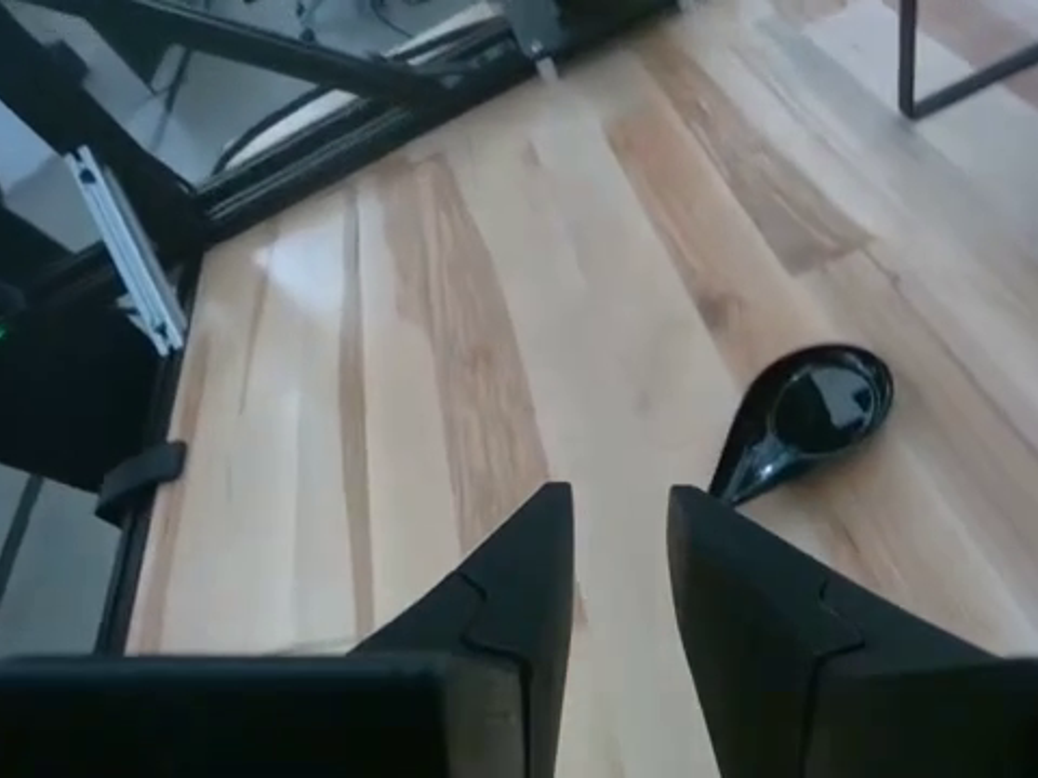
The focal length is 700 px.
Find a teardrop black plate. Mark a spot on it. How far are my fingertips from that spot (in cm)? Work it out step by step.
Where the fingertips would meet: pixel (623, 513), depth ≈ 10.9 cm
Teardrop black plate: pixel (816, 403), depth ≈ 26.1 cm
Forward = object depth − fingertip depth = 26.1 − 10.9 = 15.2 cm
Right of the fingertips ≈ 8.7 cm
Down from the fingertips ≈ -1.5 cm
Straight-line distance = √(forward² + right² + down²) = √(15.2² + 8.7² + (-1.5)²) = 17.6 cm
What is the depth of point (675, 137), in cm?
40.8
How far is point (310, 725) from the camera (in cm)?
3.5
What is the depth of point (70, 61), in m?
0.452
